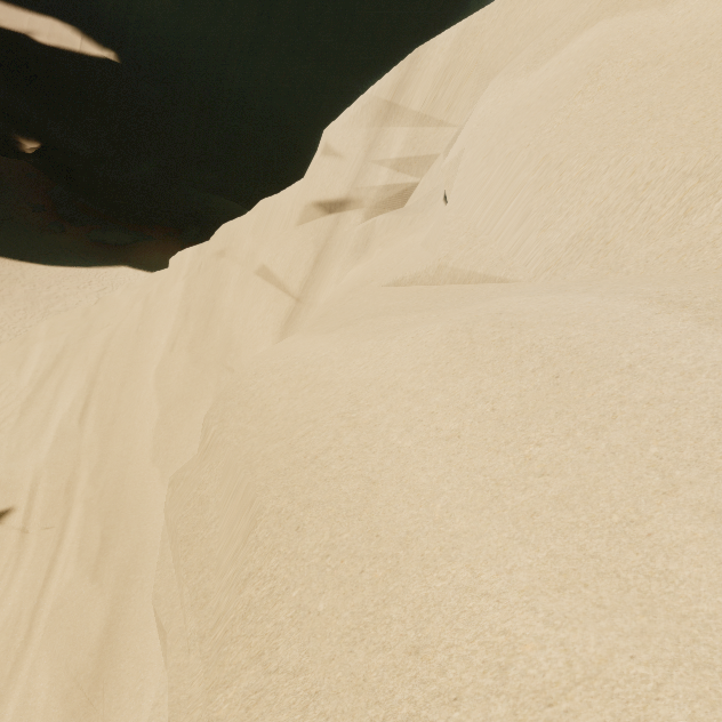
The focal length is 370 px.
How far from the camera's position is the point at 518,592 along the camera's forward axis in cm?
86

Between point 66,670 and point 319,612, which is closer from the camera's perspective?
point 319,612

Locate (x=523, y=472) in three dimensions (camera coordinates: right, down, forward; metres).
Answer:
(0.47, 0.32, 1.06)

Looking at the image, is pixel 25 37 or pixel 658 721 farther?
pixel 25 37

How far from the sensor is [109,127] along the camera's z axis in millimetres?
28075

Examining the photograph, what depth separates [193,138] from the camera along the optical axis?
29028 millimetres

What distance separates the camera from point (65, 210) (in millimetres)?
30619

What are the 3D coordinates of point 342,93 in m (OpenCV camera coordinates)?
(-1.70, -23.89, 32.64)

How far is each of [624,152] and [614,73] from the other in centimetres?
88

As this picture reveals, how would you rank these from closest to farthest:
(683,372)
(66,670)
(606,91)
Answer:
(683,372), (606,91), (66,670)

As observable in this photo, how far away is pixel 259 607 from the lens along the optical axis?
1.28m

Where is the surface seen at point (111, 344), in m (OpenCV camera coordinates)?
(-6.69, -0.44, 9.82)

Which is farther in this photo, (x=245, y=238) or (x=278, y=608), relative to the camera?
(x=245, y=238)

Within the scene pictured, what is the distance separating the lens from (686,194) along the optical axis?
1683 mm

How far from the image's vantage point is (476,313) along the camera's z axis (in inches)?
67.1

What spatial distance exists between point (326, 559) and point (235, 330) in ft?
23.1

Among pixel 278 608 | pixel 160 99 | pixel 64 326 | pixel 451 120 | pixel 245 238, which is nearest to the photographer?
pixel 278 608

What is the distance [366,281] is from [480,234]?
145cm

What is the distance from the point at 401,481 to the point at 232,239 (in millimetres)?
8232

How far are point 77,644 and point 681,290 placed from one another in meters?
8.25

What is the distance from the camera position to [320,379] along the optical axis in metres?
2.15

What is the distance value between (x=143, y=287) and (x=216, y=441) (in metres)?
11.5

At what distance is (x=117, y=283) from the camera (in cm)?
2763
